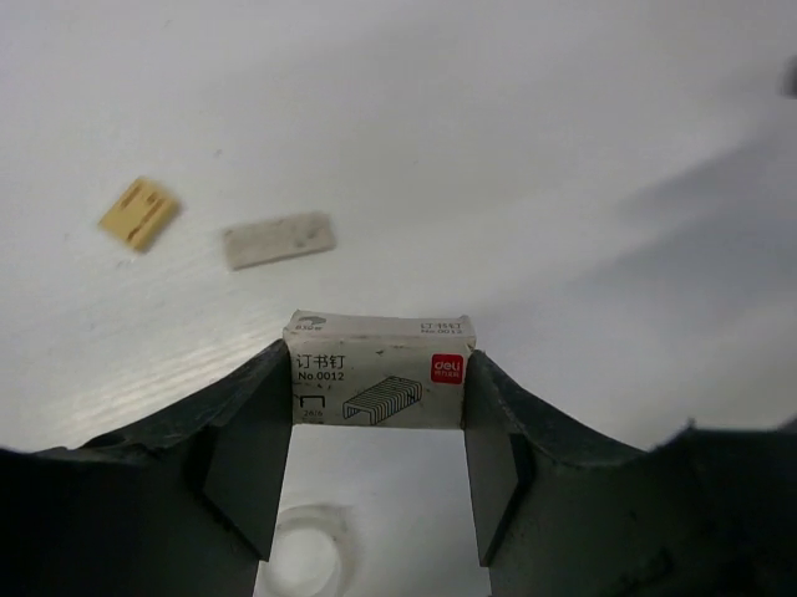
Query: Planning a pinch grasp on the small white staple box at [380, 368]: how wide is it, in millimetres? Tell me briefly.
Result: Around 30 millimeters across.
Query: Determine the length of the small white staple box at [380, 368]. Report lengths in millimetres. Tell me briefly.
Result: My estimate is 46 millimeters.
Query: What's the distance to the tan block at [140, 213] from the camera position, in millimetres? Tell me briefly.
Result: Roughly 243 millimeters.
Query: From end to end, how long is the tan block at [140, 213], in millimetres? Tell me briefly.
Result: 35 millimeters or so.
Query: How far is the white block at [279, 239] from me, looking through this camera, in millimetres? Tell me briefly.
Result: It's about 255 millimeters away.
